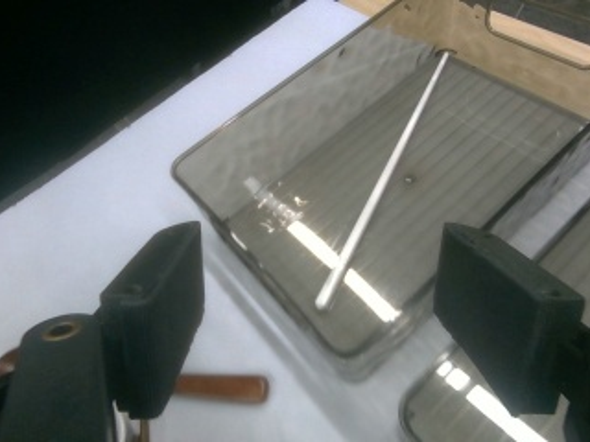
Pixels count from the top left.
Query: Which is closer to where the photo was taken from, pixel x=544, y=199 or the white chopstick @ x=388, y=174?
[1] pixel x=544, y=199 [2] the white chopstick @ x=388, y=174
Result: 1
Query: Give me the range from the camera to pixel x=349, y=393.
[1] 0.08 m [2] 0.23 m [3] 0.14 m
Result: 2
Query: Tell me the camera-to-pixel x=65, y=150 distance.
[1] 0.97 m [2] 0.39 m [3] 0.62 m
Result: 1
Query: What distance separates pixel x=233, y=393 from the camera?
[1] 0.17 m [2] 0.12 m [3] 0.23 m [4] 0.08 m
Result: 3
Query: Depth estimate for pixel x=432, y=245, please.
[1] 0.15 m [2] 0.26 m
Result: 2
